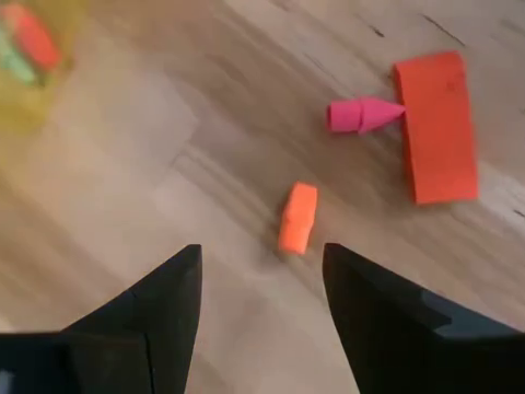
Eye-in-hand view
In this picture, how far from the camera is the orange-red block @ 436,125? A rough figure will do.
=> The camera is separated from the orange-red block @ 436,125 by 12 centimeters.
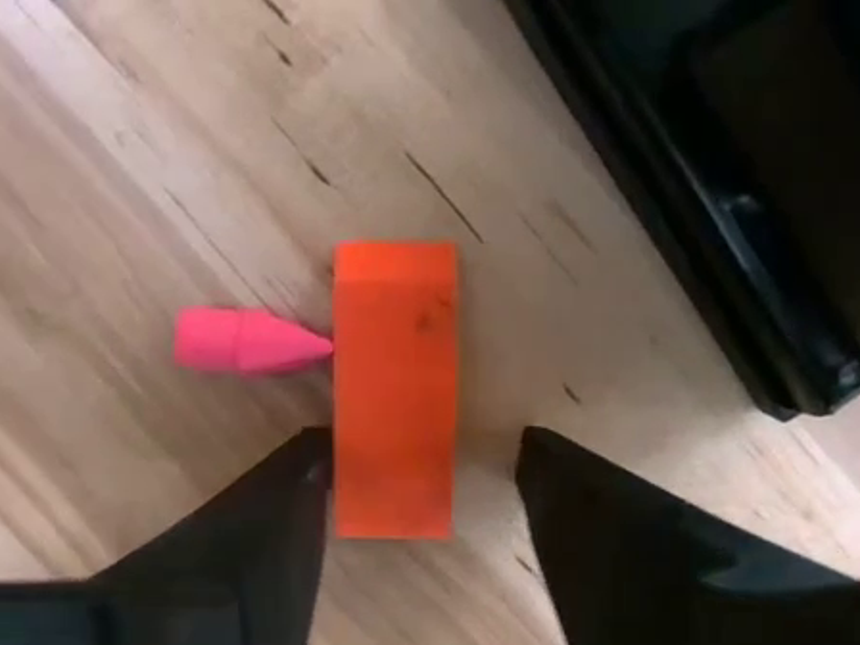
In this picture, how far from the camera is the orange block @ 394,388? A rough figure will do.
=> The camera is separated from the orange block @ 394,388 by 10 centimeters.
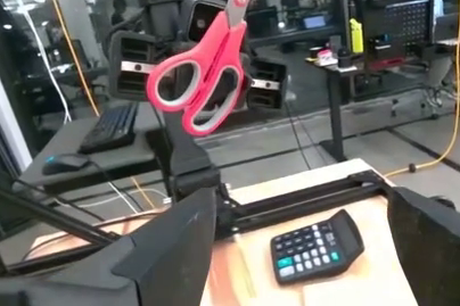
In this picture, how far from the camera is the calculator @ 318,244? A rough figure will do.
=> The camera is separated from the calculator @ 318,244 by 62 centimeters.
